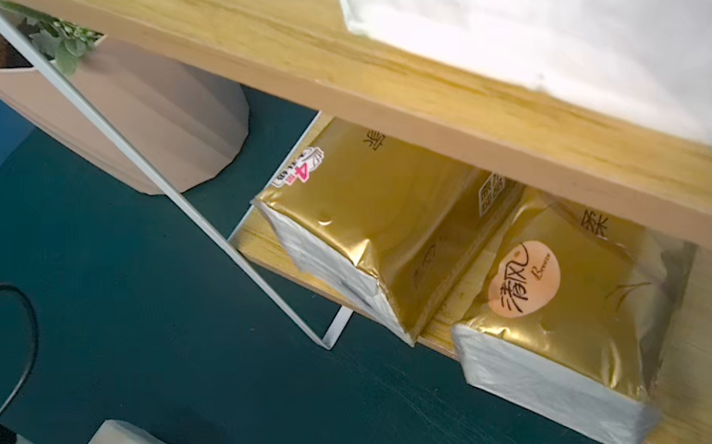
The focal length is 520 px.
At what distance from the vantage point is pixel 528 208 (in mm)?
214

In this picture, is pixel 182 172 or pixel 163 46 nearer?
pixel 163 46

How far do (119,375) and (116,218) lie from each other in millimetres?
174

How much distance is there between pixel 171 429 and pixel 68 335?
155 millimetres

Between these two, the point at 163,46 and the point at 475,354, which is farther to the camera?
the point at 475,354

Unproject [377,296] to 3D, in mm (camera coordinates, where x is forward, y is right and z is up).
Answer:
(236, 11, -32)

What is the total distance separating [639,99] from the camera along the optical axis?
3.76 inches

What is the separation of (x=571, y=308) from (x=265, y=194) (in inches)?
5.81

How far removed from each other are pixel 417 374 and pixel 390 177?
242mm

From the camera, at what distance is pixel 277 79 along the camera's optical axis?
0.481 ft

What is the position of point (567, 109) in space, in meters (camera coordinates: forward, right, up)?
(0.113, 0.048, 0.023)

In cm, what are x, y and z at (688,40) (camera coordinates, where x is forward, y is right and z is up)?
(8.1, 5.6, 2.8)

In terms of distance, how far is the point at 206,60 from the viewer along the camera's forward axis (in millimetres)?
161

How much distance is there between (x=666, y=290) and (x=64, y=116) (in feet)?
1.504

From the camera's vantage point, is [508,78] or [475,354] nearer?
[508,78]

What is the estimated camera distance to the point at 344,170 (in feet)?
0.810

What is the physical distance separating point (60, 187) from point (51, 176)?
0.073 ft

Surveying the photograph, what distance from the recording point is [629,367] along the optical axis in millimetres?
166

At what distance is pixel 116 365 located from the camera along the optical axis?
520mm

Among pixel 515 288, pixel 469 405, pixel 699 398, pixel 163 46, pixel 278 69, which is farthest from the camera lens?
pixel 469 405

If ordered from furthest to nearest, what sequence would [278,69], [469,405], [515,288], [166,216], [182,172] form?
[166,216], [182,172], [469,405], [515,288], [278,69]

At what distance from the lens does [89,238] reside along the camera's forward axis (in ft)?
2.018

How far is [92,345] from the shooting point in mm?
540
